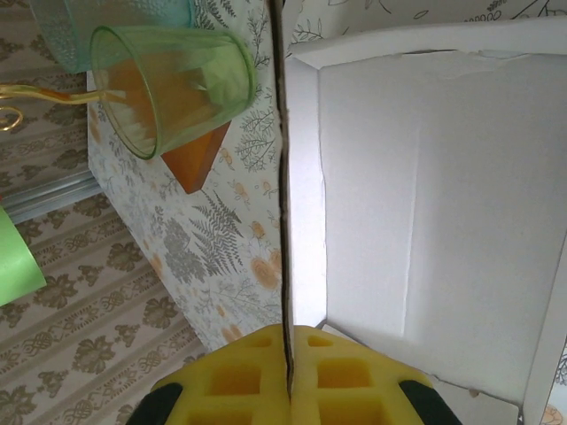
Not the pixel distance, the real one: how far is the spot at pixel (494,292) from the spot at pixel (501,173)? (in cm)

The direct distance between the spot at pixel (494,292) and the spot at pixel (501,173) works out to 6.8 centimeters.

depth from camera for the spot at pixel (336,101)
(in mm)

From where the picture was taken, the spot at pixel (336,101) is about 205 millimeters away.

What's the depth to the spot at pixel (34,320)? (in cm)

The estimated depth of the spot at pixel (34,320) from the camera is 61.7 centimeters.

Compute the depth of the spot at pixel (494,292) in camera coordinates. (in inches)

Measured from the camera, the spot at pixel (494,292) is 7.4 inches away.

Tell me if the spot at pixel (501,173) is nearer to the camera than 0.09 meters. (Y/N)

N

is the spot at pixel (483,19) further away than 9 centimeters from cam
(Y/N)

Y

